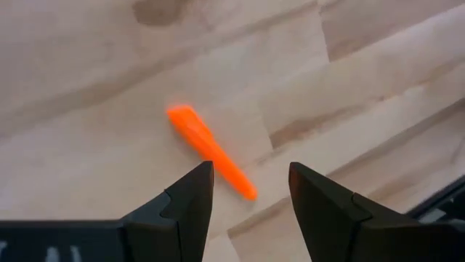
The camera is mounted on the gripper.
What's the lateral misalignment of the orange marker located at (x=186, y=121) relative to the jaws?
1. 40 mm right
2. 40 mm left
2. 40 mm left
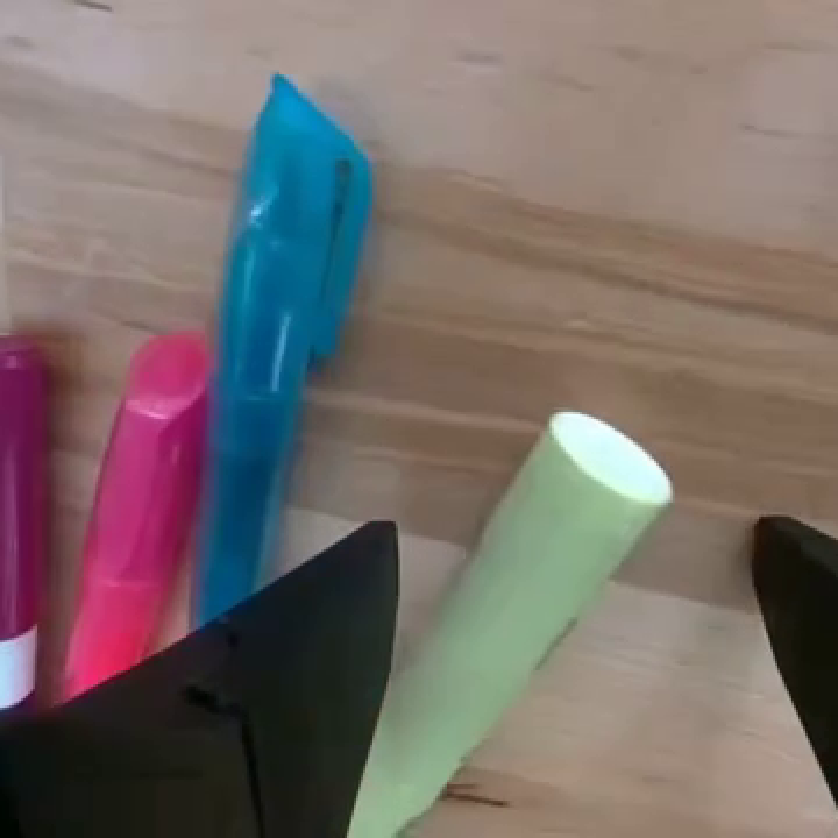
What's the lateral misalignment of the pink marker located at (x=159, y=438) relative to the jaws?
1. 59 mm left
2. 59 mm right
1. 59 mm left
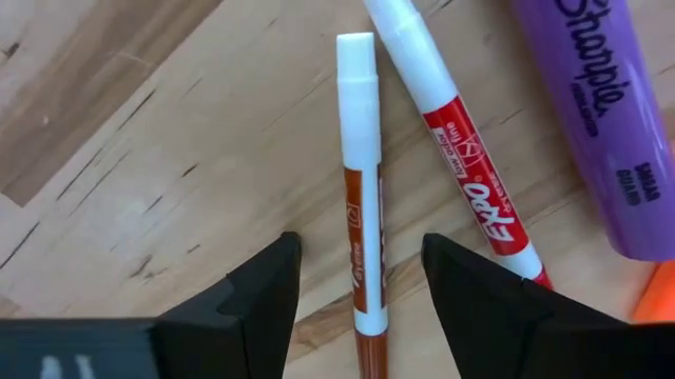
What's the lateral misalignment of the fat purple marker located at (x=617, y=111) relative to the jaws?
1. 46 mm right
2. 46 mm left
1. 46 mm right
